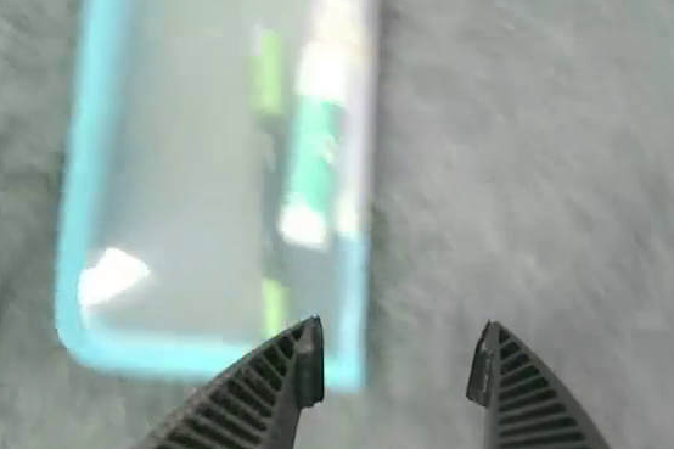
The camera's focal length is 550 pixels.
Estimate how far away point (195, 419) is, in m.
0.094
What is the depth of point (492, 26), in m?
0.296
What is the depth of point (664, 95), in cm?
30.7
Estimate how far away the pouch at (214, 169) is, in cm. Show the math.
True size ≈ 13.8 cm
Opposite edges: (66, 164), (371, 176)
Size in pixels = √((371 - 66)² + (176 - 164)²) = 305 px
Depth = focal length × true size / size in pixels = 550 × 13.8 / 305 = 24.9 cm
